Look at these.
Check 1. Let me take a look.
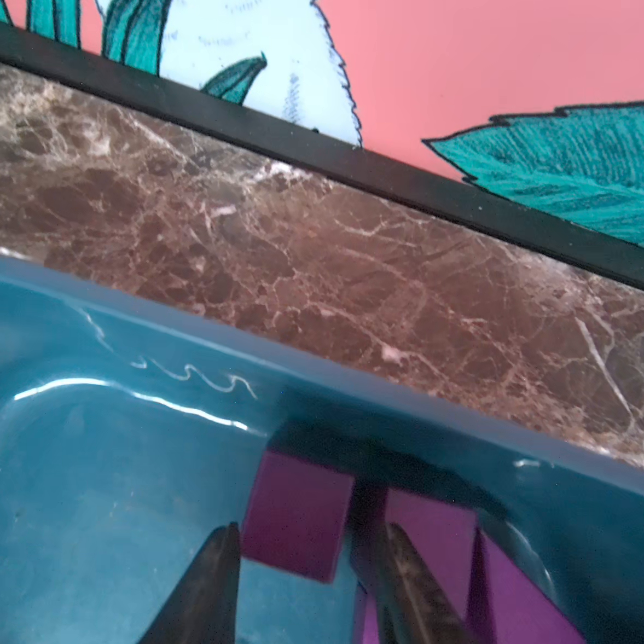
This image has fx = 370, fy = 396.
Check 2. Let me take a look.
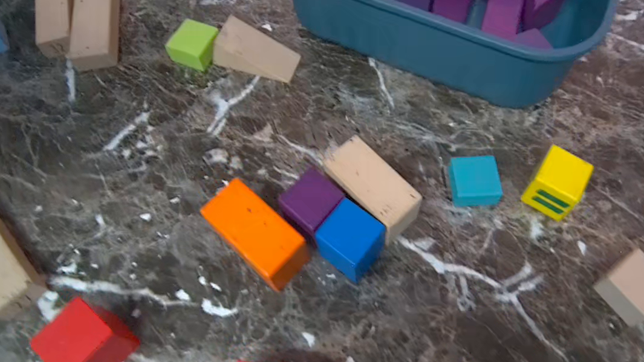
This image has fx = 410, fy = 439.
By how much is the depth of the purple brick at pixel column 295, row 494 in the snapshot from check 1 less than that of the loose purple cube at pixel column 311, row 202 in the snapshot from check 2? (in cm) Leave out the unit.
13.5

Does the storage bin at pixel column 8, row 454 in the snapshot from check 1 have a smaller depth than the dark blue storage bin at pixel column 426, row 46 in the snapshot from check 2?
yes

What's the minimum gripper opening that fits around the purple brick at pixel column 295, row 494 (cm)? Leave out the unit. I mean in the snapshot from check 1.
2.8

